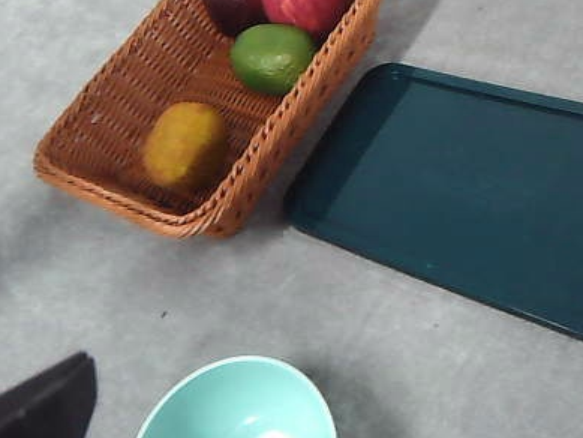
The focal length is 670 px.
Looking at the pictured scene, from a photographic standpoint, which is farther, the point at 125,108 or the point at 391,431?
the point at 125,108

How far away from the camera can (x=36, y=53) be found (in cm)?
73.0

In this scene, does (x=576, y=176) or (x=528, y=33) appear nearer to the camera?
(x=576, y=176)

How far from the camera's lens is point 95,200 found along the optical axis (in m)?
0.492

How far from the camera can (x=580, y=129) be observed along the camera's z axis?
17.63 inches

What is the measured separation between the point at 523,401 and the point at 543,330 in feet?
0.144

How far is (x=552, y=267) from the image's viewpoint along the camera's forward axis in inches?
15.87

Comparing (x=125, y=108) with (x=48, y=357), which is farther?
(x=125, y=108)

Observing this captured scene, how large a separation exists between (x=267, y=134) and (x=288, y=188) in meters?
0.062

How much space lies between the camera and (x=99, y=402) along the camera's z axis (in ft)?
1.550

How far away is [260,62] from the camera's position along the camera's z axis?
51.7cm

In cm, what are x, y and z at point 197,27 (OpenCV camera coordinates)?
(-8.3, -16.9, 60.2)

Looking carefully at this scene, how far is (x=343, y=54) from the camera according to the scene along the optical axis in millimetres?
525

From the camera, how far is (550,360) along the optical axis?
0.379 m

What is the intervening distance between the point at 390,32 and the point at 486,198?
0.195m

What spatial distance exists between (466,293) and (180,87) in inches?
12.70

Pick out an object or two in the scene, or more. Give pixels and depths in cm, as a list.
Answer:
- tray (511,201): 43.7 cm
- golden oval fruit (183,144): 50.5 cm
- desk (481,392): 38.4 cm
- wicker basket (107,161): 57.2 cm

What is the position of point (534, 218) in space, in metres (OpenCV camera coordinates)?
(0.156, 0.000, 0.425)
